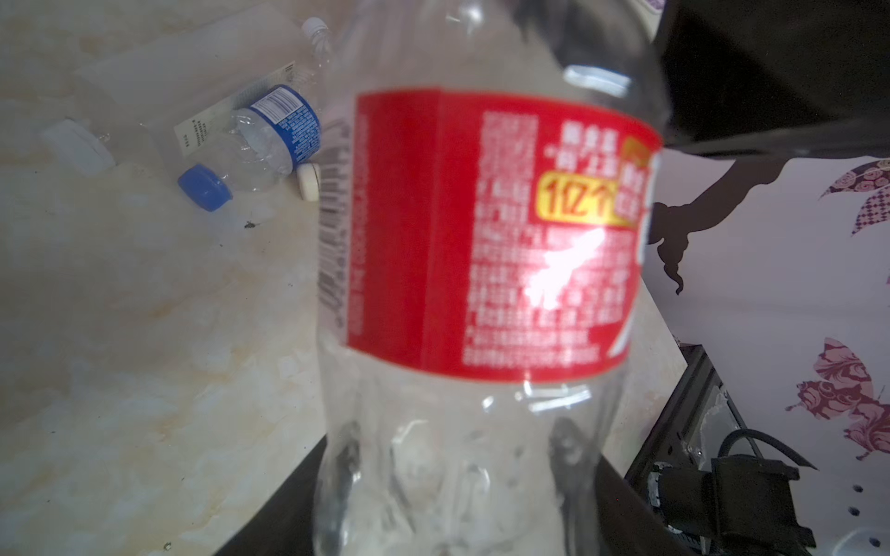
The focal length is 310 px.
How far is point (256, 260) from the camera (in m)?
0.262
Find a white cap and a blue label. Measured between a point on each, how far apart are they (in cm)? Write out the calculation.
White cap: at (307, 170), depth ≈ 27.7 cm
Blue label: at (282, 107), depth ≈ 25.9 cm
Offset in the image plane ≈ 4.6 cm
Depth offset = 27.7 - 25.9 = 1.8 cm
Distance = √(offset in the image plane² + depth offset²) = √(4.6² + 1.8²) = 4.9 cm
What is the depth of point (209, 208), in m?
0.238
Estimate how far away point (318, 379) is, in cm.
25.5
